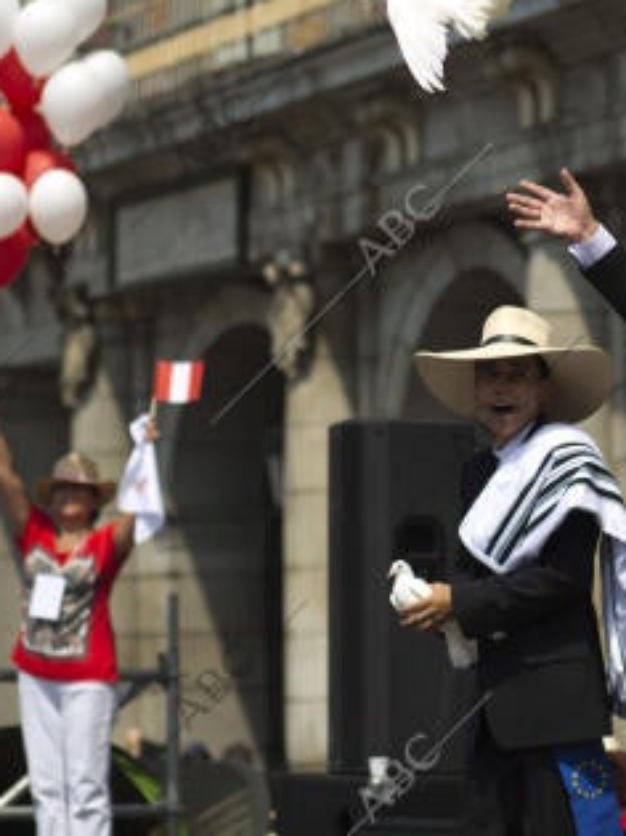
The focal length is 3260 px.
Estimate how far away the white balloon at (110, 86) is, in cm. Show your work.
Edges: (98, 49), (118, 116)
Real span: about 30.5 cm
Span in pixels = sqrt((118 - 98)^2 + (116 - 49)^2) = 70 px
Depth = focal length * real span / span in pixels = 3260 * 30.5 / 70 = 1420.4 cm
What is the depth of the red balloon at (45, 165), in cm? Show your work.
Edges: (22, 178), (70, 160)
Real span: about 22.1 cm
Span in pixels = sqrt((70 - 22)^2 + (178 - 160)^2) = 51 px
Depth = focal length * real span / span in pixels = 3260 * 22.1 / 51 = 1412.7 cm
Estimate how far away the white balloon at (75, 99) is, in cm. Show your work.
Edges: (71, 62), (71, 147)
Real span: about 36.6 cm
Span in pixels = 147 - 62 = 85 px
Depth = focal length * real span / span in pixels = 3260 * 36.6 / 85 = 1403.7 cm
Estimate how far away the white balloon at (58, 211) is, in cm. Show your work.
Edges: (58, 168), (58, 246)
Real span: about 33.2 cm
Span in pixels = 246 - 168 = 78 px
Depth = focal length * real span / span in pixels = 3260 * 33.2 / 78 = 1387.6 cm
